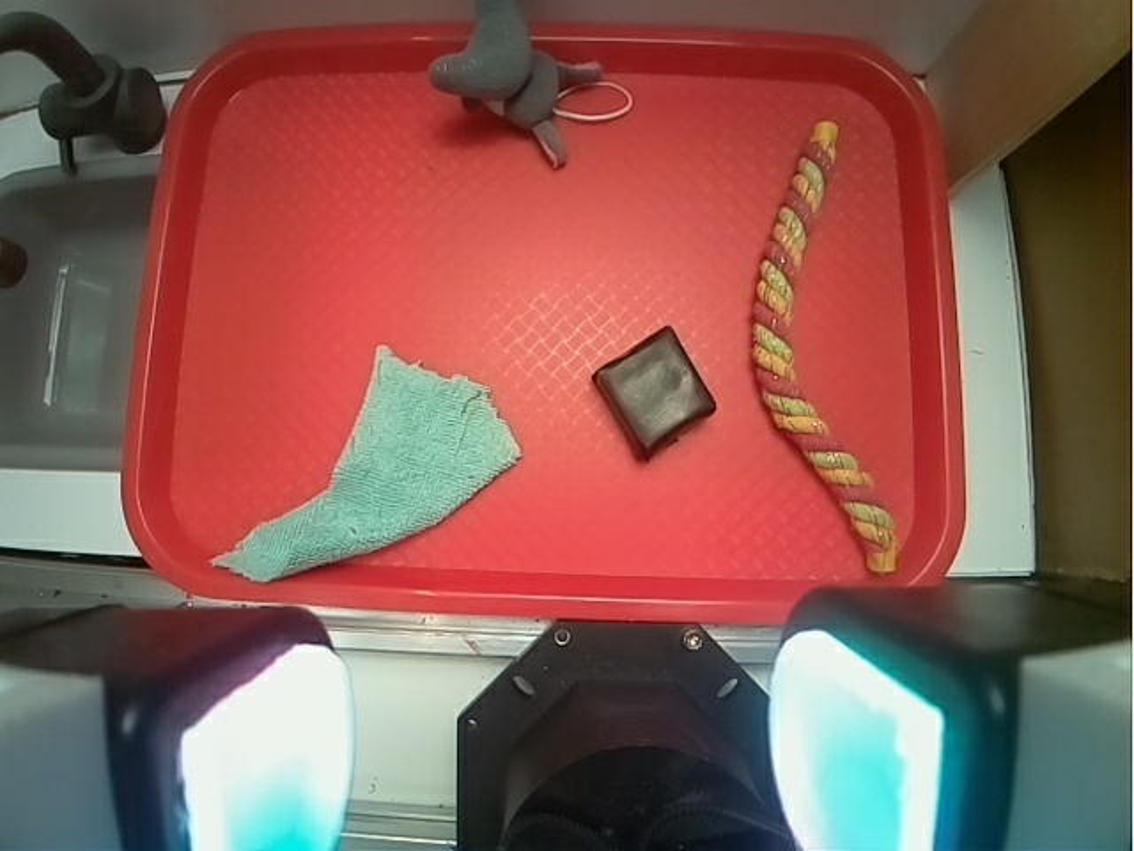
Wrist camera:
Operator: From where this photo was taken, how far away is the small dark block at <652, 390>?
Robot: It's 26.3 centimeters away.
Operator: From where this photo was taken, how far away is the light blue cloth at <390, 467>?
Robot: It's 27.5 centimeters away.
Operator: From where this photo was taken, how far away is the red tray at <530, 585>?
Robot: It's 27.0 centimeters away.
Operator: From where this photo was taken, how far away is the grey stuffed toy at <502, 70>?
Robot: It's 25.5 centimeters away.
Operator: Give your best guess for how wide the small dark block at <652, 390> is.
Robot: Around 4.2 centimeters, I'd say.
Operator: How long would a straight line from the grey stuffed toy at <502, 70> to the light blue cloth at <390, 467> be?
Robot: Estimated: 18.7 centimeters.
